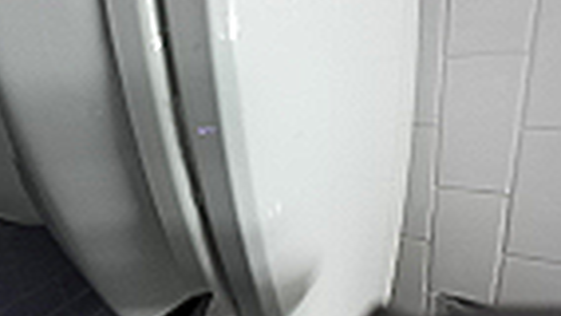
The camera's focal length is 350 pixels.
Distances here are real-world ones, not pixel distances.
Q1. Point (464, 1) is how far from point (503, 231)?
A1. ~278 millimeters

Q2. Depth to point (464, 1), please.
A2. ~423 millimeters

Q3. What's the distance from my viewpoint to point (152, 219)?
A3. ~137 millimeters

